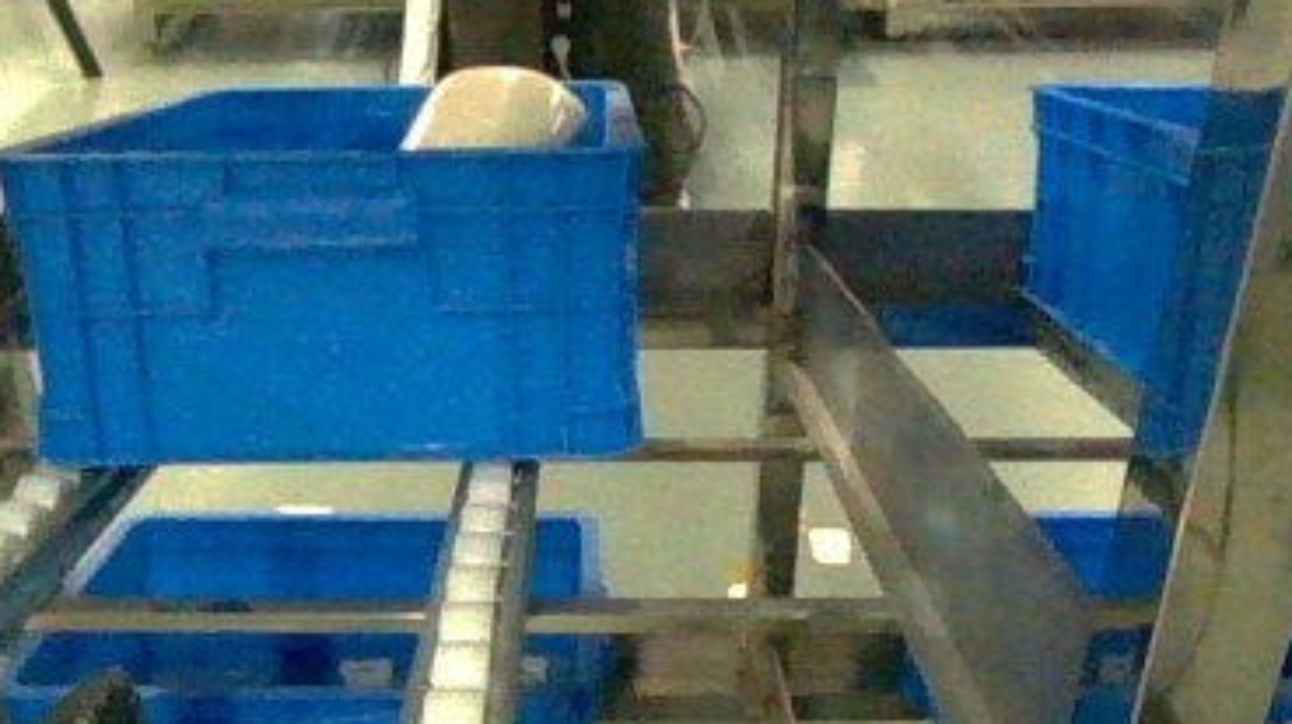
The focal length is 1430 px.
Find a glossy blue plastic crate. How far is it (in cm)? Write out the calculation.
Position in the image: (257, 281)
Endpoints: (28, 280), (637, 269)
Size in pixels = √((637 - 28)² + (280 - 269)²) = 609 px
Real size ≈ 30.0 cm
Depth = focal length × real size / size in pixels = 1430 × 30.0 / 609 = 70.4 cm
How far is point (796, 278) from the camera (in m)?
1.079
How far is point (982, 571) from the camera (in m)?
0.592
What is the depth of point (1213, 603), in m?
0.366
